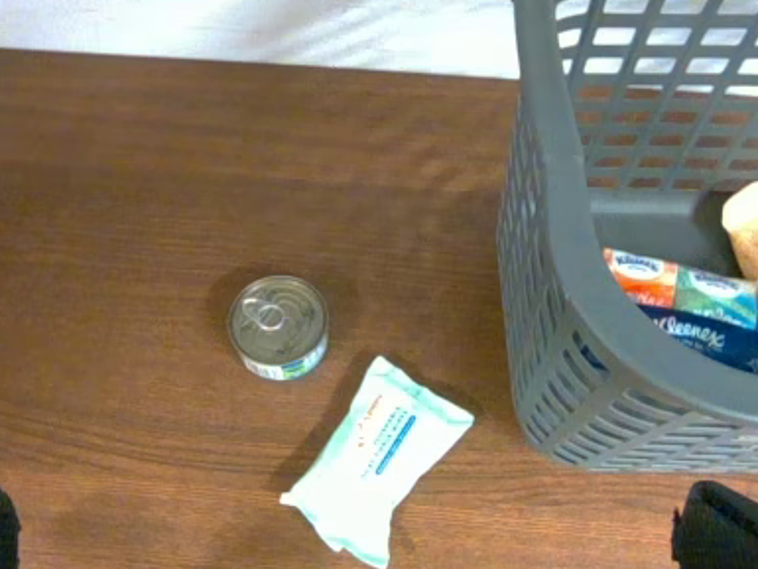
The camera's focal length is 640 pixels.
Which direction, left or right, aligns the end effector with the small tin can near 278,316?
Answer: left
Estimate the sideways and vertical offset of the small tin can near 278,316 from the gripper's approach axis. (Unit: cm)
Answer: left 6.9, then down 15.6
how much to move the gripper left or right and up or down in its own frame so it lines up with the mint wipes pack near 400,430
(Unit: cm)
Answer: right 2.2, then down 21.1
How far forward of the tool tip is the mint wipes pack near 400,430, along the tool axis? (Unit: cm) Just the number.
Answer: 29.1
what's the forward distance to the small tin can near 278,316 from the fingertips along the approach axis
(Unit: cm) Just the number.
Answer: 35.7
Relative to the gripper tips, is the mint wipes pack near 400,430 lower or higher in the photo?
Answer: higher
